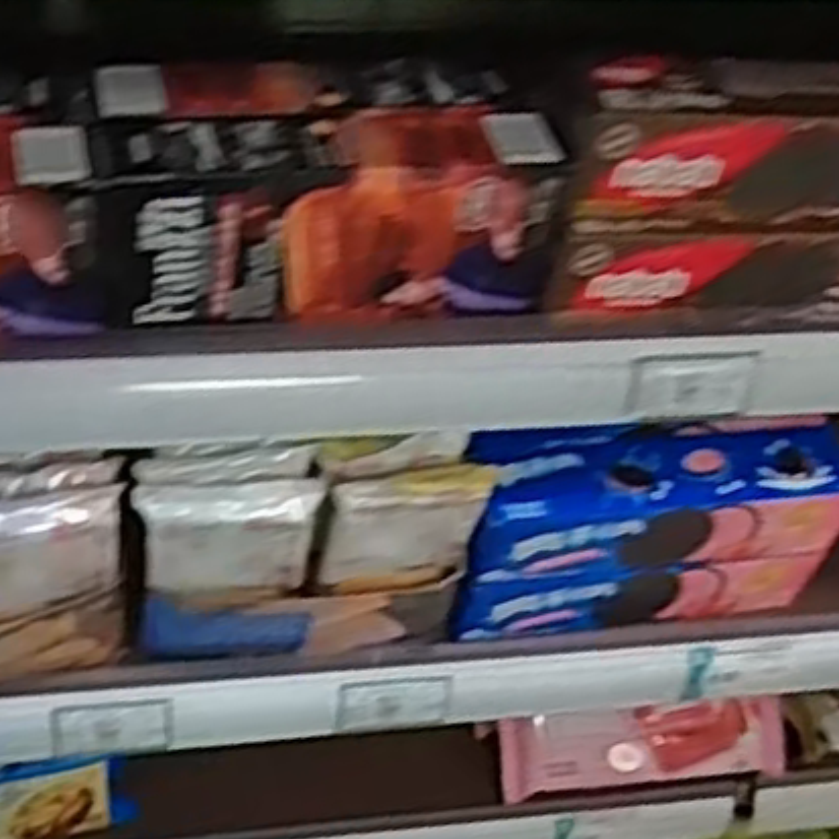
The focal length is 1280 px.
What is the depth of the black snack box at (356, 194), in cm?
57.4
